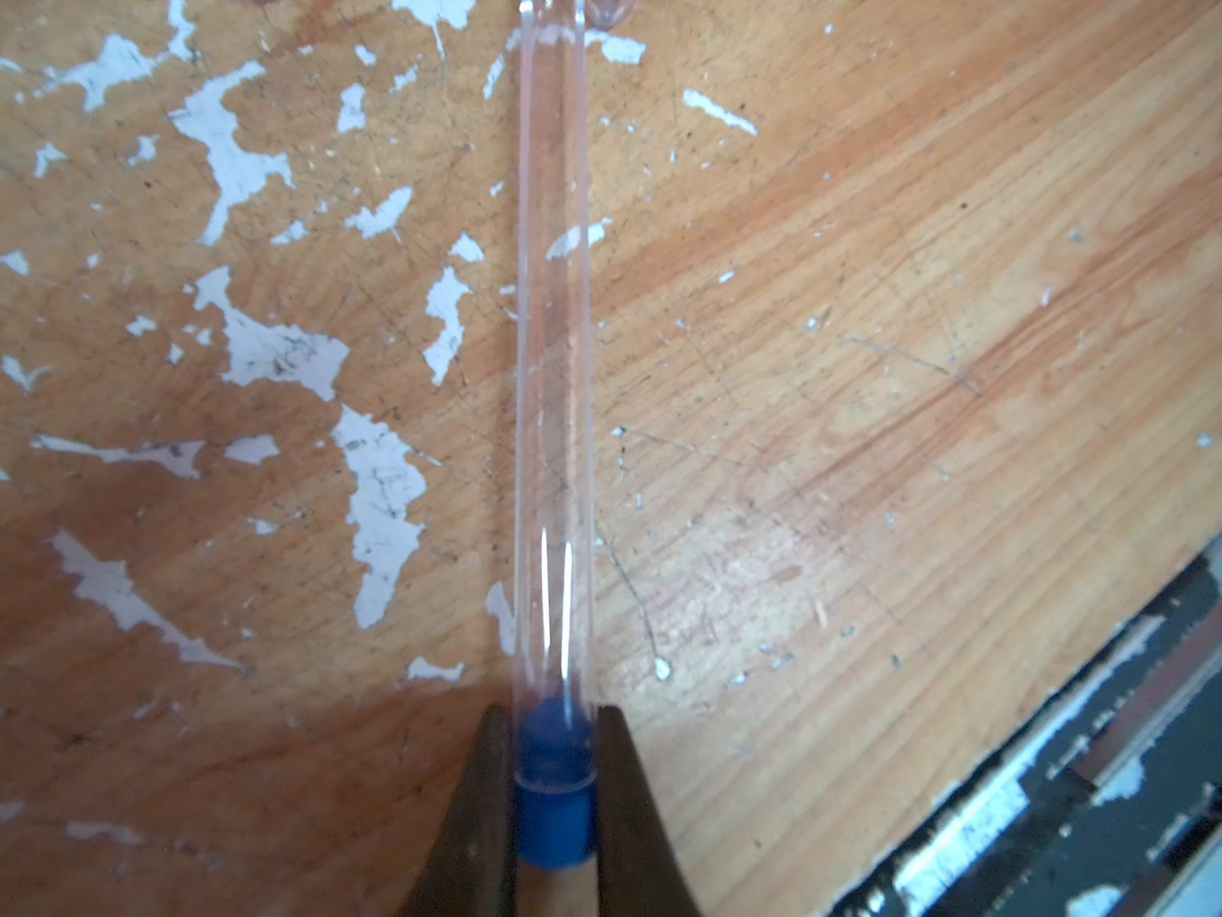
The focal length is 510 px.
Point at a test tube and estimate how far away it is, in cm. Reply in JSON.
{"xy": [556, 412], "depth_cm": 10.6}
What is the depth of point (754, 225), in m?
0.119
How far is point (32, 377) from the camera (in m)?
0.092
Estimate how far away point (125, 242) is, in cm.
9.7
